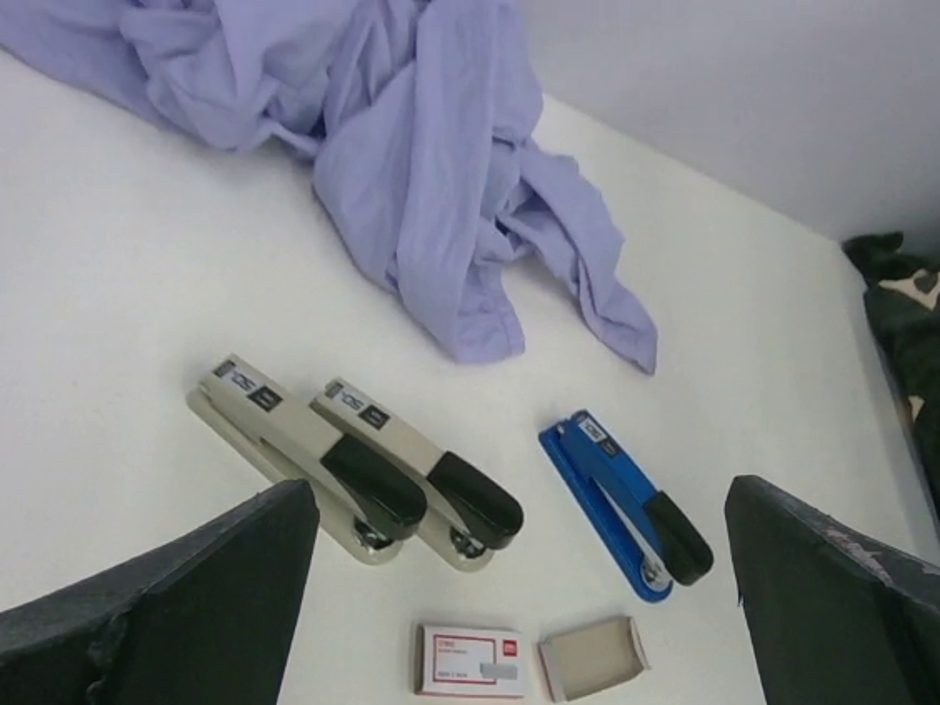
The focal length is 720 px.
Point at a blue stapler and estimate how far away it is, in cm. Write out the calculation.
Location: (657, 549)
Edges: (571, 417), (682, 584)
Apparent size = √((682 − 571)² + (584 − 417)²) = 201 px
Actual size ≈ 13.9 cm
Depth = focal length × actual size ÷ apparent size = 720 × 13.9 ÷ 201 = 49.8 cm
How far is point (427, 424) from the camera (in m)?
0.494
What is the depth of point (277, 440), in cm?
39.9
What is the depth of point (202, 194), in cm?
47.6
